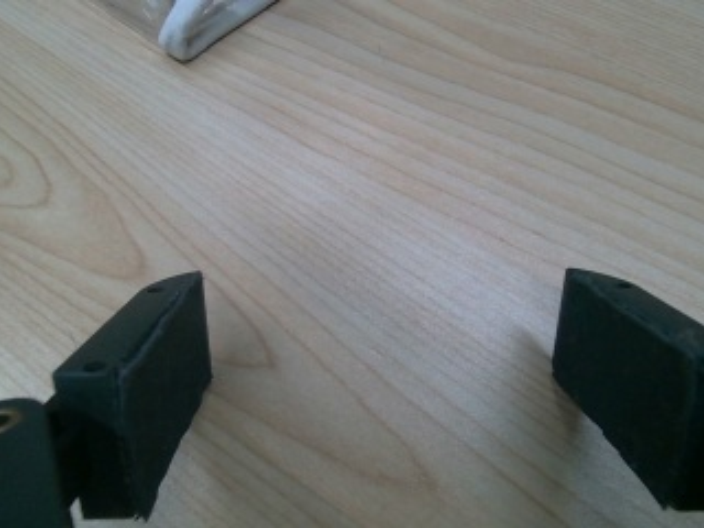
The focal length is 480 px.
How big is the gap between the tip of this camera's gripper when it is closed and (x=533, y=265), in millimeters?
38

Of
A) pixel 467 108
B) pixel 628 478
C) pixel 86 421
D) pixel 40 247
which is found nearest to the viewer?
pixel 86 421

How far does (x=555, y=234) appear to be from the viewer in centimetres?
12.2

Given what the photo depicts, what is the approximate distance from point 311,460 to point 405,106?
102mm

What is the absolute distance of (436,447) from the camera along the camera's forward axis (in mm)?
96

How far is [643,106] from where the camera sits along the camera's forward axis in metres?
0.145

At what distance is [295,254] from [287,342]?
0.023m

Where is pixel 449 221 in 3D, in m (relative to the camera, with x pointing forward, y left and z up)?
(0.123, -0.025, 0.011)

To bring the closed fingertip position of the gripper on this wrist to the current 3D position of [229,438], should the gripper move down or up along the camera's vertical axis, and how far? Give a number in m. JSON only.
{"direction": "down", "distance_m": 0.029}

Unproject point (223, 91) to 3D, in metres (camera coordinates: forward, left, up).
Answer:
(0.145, 0.039, 0.053)

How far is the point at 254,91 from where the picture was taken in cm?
14.6

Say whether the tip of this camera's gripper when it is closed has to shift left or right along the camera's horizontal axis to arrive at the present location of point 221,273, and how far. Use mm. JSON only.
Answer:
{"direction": "left", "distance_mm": 38}

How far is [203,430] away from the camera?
0.097 metres

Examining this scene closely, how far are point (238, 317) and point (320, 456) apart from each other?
0.116 ft

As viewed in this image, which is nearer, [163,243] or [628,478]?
[628,478]

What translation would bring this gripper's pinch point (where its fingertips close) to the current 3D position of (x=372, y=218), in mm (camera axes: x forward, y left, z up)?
(10, 1, 18)

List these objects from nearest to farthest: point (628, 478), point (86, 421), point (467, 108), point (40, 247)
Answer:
point (86, 421)
point (628, 478)
point (40, 247)
point (467, 108)

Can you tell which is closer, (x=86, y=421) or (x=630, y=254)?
(x=86, y=421)

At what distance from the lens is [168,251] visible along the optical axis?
117 mm

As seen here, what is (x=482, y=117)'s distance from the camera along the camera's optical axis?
0.142 metres

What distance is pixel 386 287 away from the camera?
0.114 meters

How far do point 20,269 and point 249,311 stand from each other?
0.189ft

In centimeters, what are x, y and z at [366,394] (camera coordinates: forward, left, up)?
(10.1, -0.3, -2.8)

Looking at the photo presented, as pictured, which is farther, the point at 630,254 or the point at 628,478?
the point at 630,254

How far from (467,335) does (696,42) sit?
137 mm

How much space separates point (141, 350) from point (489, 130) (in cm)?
11.4

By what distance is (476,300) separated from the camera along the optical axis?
0.112m
